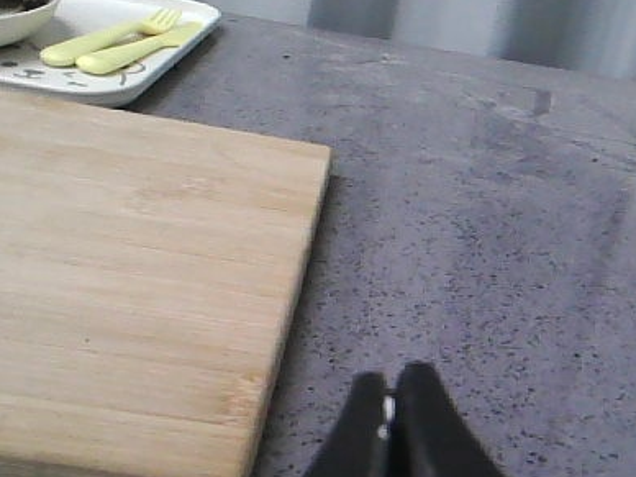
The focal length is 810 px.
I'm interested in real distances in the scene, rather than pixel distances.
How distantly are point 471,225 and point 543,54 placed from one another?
403mm

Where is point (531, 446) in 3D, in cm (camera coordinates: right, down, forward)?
(6.6, 6.4, 24.8)

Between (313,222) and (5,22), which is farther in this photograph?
(5,22)

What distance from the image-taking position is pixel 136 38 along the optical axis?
58.4 centimetres

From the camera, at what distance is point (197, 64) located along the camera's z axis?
56.3 cm

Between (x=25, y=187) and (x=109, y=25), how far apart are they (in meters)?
0.32

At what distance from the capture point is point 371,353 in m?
0.28

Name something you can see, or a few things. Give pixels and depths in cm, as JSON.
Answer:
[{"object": "wooden cutting board", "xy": [66, 279], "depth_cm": 27.0}, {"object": "grey counter", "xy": [605, 261], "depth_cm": 37.2}, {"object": "tray", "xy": [164, 17], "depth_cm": 61.7}]

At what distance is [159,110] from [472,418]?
0.945ft

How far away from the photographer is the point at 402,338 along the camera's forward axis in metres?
0.29

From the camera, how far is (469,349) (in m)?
0.29

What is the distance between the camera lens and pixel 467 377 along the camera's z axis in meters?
0.28

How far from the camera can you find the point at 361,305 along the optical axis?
0.31 meters

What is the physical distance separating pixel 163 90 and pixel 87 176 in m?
0.17

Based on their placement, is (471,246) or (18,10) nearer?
(471,246)

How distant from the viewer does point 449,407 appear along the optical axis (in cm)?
9.9

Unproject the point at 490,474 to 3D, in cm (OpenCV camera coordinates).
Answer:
(1.8, 2.4, 8.3)
